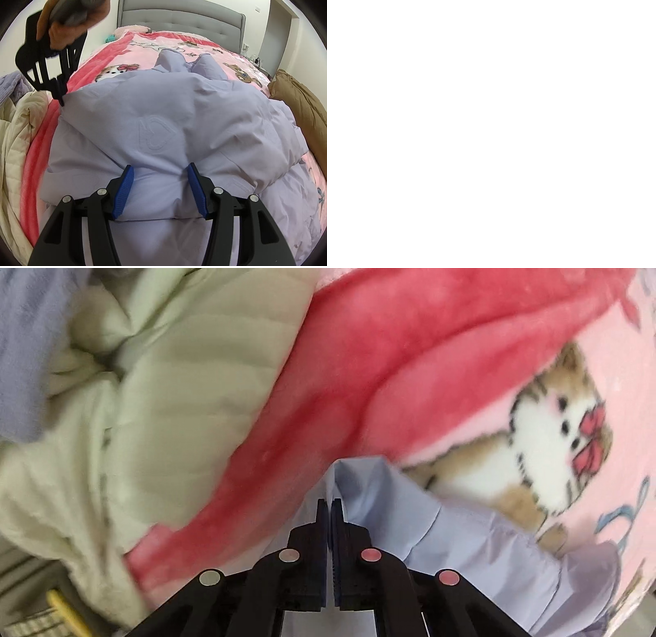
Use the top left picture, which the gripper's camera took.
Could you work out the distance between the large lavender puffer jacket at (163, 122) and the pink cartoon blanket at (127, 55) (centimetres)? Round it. 49 cm
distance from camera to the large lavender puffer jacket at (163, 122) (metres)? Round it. 0.13 m
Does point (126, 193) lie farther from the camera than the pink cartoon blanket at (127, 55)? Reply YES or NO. NO
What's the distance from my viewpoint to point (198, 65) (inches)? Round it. 10 in
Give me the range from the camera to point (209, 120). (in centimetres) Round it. 12 cm
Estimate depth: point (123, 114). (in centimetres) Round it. 13 cm
